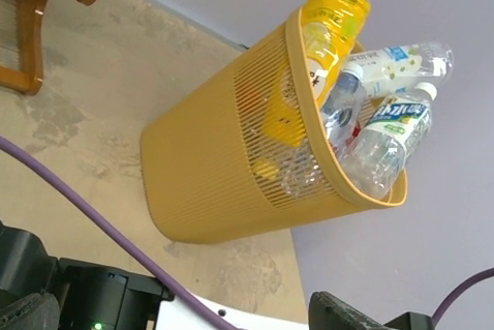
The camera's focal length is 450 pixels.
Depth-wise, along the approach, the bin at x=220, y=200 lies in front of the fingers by 33 cm.
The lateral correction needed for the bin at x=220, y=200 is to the right.
